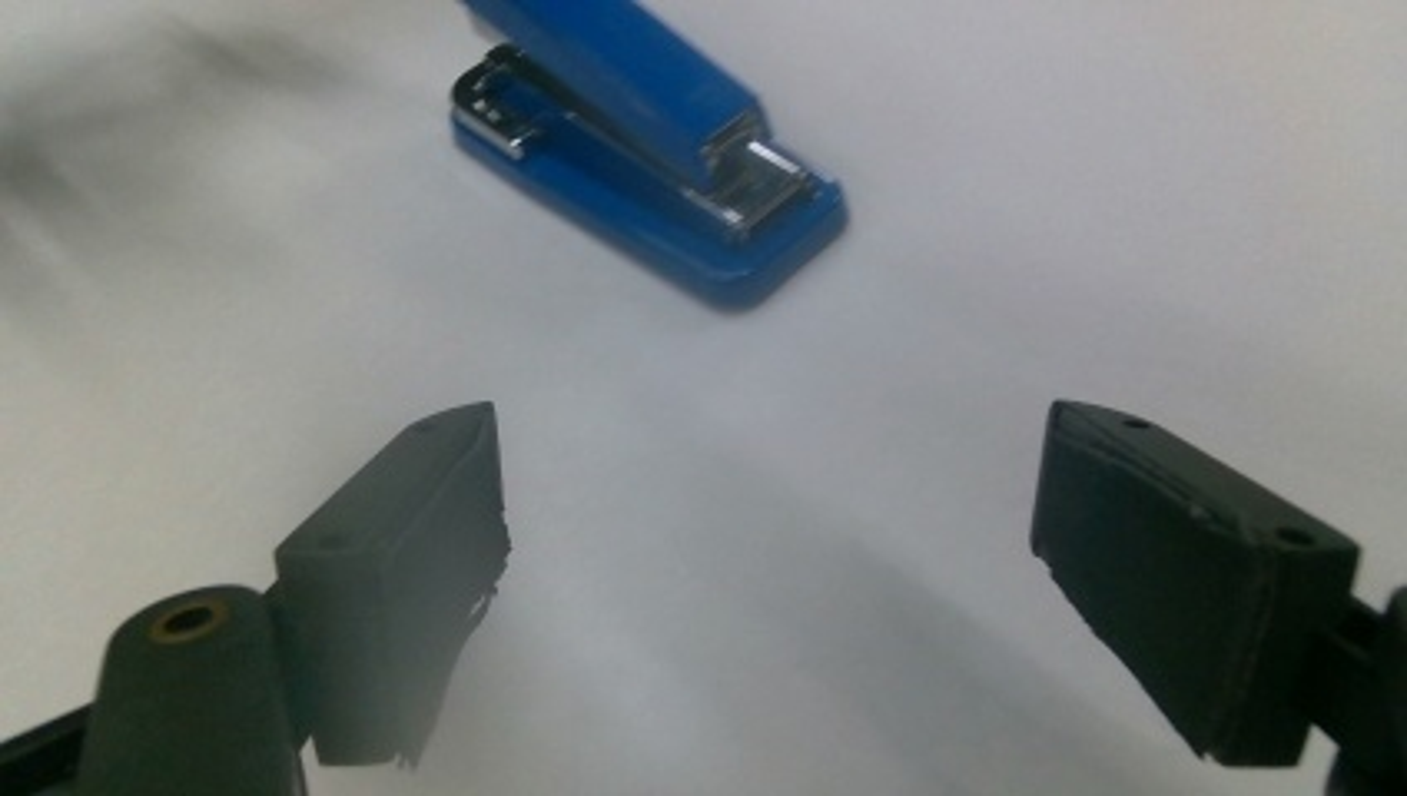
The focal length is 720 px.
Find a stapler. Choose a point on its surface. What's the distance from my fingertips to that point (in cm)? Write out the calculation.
Where the fingertips would meet: at (759, 439), depth ≈ 11.2 cm
Stapler: at (598, 114), depth ≈ 19.3 cm
Forward = object depth - fingertip depth = 19.3 - 11.2 = 8.1 cm
Right of the fingertips ≈ -3.7 cm
Down from the fingertips ≈ -8.3 cm
Distance = √(forward² + right² + down²) = √(8.1² + (-3.7)² + (-8.3)²) = 12.2 cm
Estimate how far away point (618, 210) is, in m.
0.194
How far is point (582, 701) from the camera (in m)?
0.134
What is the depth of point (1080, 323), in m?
0.168
